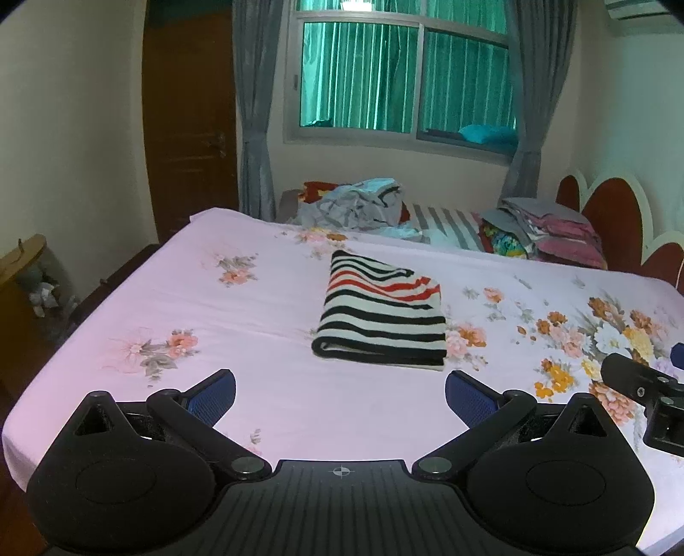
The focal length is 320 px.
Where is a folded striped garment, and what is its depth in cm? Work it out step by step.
Pixel: (381, 319)
Opposite edges: (324, 301), (446, 329)
Apparent size = sqrt((446 - 324)^2 + (329 - 301)^2) = 125 px
Physical size ≈ 21.7 cm
Distance = focal length * physical size / apparent size = 320 * 21.7 / 125 = 55.6 cm
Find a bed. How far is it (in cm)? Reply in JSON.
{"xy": [214, 300], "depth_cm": 59.2}
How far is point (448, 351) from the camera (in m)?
0.537
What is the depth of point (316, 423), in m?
0.395
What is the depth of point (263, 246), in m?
0.775
